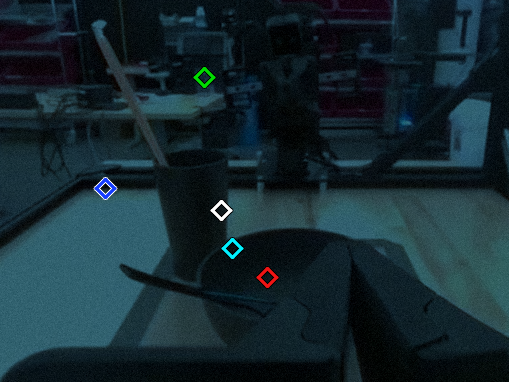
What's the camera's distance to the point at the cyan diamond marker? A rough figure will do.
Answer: around 399 mm
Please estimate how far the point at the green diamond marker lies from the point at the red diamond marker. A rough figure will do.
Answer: around 2642 mm
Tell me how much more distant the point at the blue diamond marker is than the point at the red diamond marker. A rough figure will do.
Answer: around 383 mm
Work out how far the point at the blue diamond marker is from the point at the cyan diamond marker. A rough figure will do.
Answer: around 465 mm
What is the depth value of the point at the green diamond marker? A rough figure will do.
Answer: around 2901 mm
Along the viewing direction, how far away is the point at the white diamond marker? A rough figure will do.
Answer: around 473 mm
